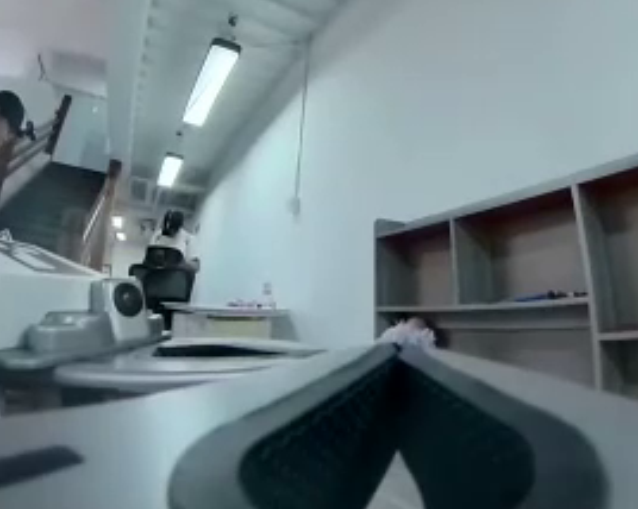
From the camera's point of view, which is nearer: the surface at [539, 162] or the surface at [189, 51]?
the surface at [539, 162]
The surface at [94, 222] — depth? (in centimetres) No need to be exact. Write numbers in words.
three hundred thirty-two centimetres
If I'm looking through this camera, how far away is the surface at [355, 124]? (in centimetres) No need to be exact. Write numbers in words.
one hundred fifty-two centimetres
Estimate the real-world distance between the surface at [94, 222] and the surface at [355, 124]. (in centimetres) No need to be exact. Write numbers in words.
two hundred ninety-two centimetres
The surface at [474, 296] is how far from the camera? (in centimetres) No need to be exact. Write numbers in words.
seventy-eight centimetres
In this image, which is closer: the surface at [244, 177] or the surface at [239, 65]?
the surface at [239, 65]
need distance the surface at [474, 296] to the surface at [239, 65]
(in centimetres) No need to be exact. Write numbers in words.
two hundred fifty-five centimetres
